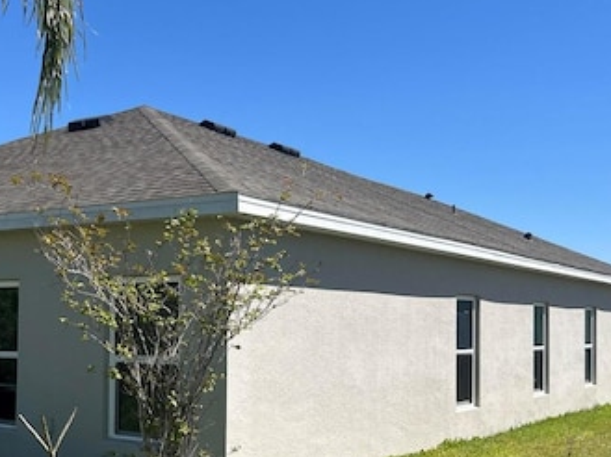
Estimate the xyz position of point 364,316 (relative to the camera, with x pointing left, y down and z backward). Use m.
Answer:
(-0.73, 1.11, -10.36)

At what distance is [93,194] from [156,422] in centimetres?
481

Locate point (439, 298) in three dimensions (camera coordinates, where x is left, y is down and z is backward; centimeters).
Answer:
(-195, 104, -1243)

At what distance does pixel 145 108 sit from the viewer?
42.8ft

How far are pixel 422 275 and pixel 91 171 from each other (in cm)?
486

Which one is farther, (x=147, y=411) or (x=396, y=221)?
(x=396, y=221)

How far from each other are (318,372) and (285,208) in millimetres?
2064

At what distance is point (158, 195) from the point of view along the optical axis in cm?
811

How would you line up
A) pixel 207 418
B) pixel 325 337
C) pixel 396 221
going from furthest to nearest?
pixel 396 221, pixel 325 337, pixel 207 418

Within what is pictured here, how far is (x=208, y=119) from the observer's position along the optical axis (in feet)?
45.0

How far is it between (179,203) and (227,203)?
1.73 ft

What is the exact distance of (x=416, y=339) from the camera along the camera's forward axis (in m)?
11.7

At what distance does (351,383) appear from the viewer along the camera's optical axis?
10028mm

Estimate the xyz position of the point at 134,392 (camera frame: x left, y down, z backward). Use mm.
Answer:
(999, 964, -4701)

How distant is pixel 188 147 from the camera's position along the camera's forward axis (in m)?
10.4

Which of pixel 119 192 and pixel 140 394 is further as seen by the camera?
pixel 119 192

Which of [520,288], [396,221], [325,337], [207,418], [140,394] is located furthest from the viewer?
[520,288]

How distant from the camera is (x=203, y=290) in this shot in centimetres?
528

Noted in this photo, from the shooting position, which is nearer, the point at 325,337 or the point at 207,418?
the point at 207,418

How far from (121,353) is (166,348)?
269 millimetres

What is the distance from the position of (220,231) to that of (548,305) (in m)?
10.6

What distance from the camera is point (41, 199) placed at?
9.20 metres

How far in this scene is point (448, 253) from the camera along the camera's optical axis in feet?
39.7
